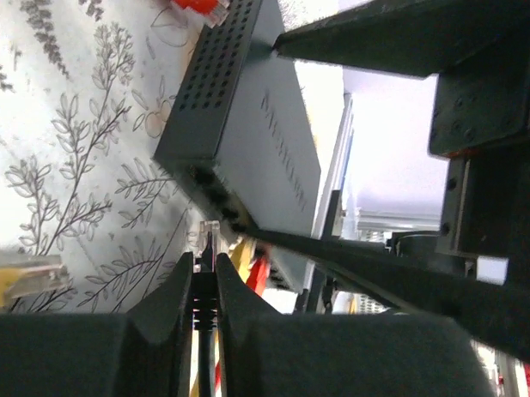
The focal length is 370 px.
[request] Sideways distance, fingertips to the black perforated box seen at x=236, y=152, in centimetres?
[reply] 1.1 cm to the right.
